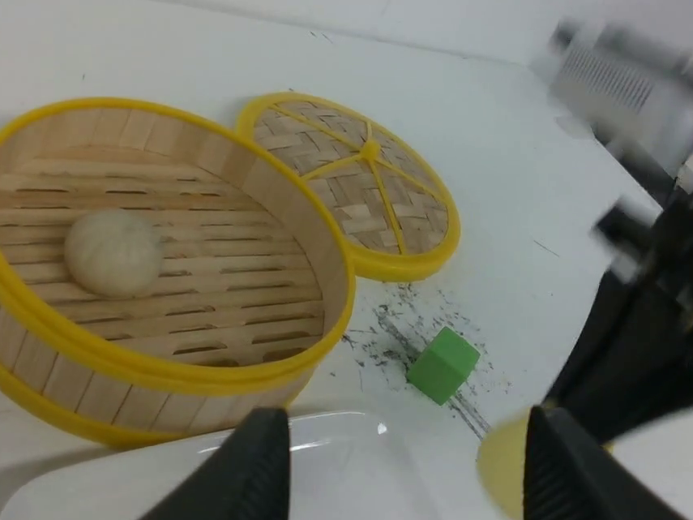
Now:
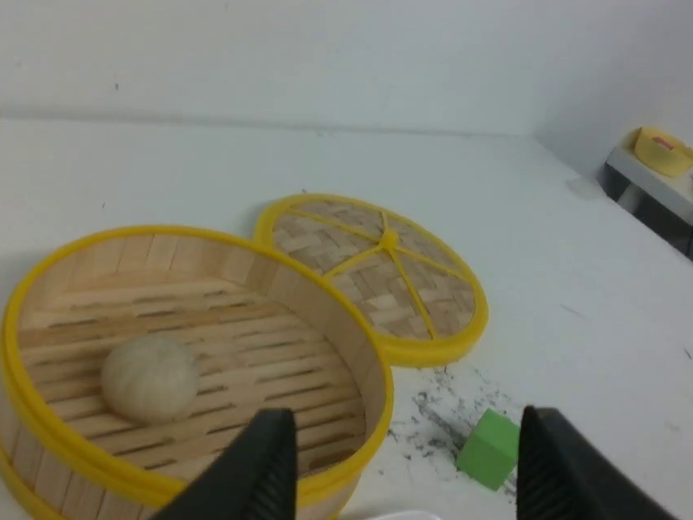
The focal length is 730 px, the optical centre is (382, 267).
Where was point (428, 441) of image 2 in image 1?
[383, 352]
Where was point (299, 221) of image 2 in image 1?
[282, 120]
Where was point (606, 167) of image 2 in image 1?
[599, 109]
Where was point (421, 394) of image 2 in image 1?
[382, 307]
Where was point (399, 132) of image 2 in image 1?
[395, 44]
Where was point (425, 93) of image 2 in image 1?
[427, 6]
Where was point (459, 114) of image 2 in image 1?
[459, 33]
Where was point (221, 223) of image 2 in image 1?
[202, 111]
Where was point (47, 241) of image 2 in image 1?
[21, 105]
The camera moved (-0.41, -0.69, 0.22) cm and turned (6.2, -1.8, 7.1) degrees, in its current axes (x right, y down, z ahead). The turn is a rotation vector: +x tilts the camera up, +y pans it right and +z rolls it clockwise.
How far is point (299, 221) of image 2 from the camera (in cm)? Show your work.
Match in image 1: (282, 120)
Lens distortion: small
Without the rotation = (282, 120) rotated by (-6.2, 1.8, -7.1) degrees = (294, 213)
Shift in y = 213 - 221 = -8 px, too small to triangulate
Estimated depth ≈ 64.2 cm
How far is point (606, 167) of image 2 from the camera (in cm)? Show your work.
Match in image 1: (599, 109)
Lens distortion: small
Without the rotation = (599, 109) rotated by (-6.2, 1.8, -7.1) degrees = (603, 162)
Shift in y = 162 - 167 = -5 px, too small to triangulate
Estimated depth ≈ 133.5 cm
